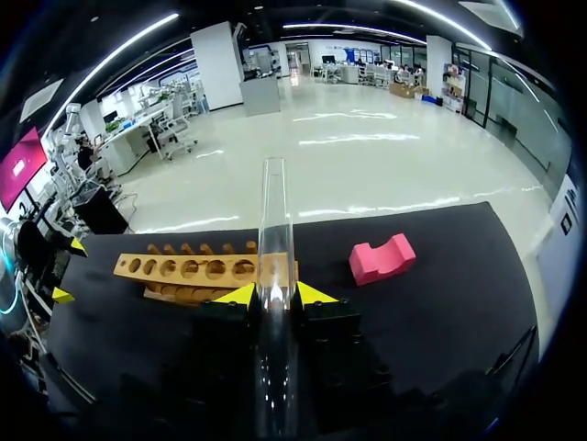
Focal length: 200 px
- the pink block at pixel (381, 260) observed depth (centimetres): 22
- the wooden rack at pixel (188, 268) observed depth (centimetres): 18
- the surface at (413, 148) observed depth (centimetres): 206
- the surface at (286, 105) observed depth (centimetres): 365
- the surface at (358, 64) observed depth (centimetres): 462
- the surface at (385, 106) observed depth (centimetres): 334
